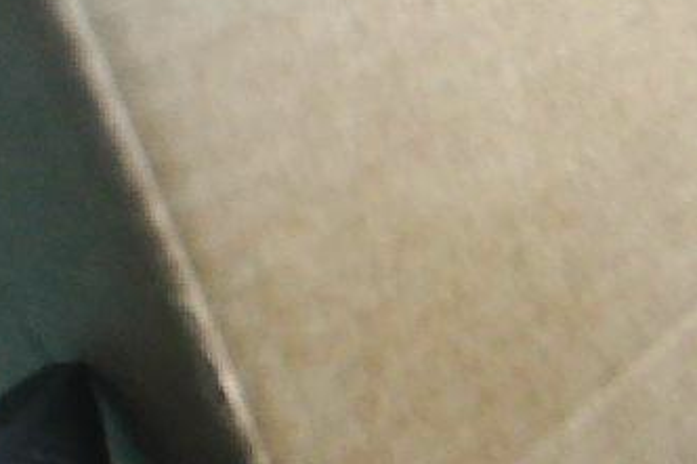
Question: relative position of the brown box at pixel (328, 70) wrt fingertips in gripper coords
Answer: 0.016 m to the left / 0.043 m up / 0.001 m back.

